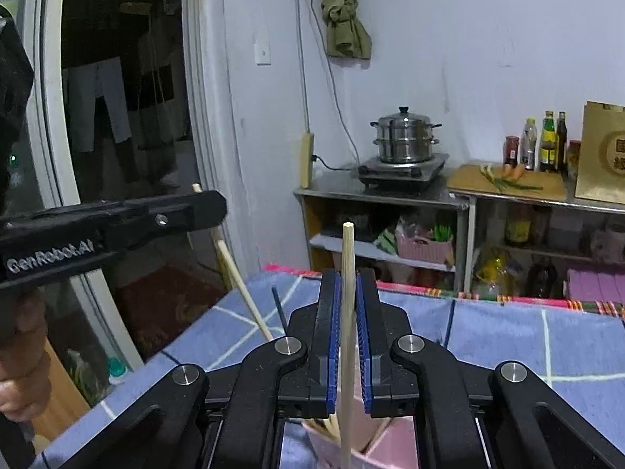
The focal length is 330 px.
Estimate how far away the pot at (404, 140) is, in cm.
137.0
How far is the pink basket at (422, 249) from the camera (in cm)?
130.3
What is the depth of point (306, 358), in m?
0.076
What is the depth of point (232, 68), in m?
1.099
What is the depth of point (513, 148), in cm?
133.6
